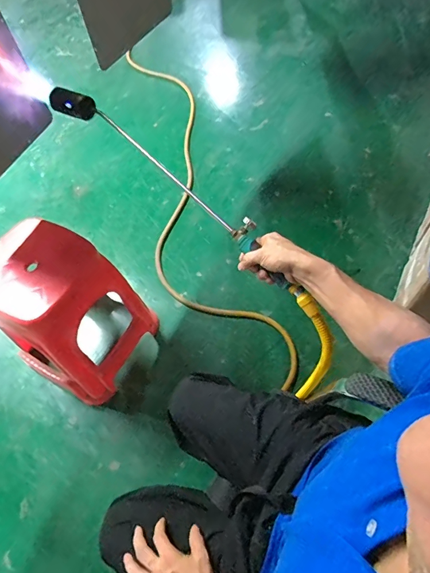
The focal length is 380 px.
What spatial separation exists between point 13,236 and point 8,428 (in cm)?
62.2

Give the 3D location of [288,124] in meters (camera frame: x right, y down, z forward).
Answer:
(0.331, -0.734, 1.743)

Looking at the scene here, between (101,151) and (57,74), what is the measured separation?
0.871 m

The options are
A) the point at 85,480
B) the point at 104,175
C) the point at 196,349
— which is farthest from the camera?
the point at 104,175

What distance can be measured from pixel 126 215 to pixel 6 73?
2.541ft

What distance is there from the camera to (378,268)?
4.555ft

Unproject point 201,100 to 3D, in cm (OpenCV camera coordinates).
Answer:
(-7.4, -96.4, 198.5)

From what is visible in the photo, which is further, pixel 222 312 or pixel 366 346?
pixel 222 312

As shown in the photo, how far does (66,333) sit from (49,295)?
112 mm

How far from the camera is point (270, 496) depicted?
0.582m

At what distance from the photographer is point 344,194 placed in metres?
1.521

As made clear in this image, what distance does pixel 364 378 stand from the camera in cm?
59.1

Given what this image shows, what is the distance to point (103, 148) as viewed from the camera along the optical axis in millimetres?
1773

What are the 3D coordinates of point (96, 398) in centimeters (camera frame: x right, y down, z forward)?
(-37.3, 35.1, 117.5)

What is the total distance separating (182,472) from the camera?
1.093 meters

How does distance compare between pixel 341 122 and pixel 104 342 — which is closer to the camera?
pixel 104 342

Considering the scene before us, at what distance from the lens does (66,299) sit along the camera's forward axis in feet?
3.123

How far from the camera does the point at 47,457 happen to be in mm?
1127

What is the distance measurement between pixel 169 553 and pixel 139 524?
0.291 ft

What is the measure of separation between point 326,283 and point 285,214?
3.197 feet

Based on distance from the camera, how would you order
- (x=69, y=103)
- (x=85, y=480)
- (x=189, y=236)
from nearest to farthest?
(x=69, y=103), (x=85, y=480), (x=189, y=236)

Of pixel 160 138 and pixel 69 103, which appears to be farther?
pixel 160 138

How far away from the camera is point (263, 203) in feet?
4.993
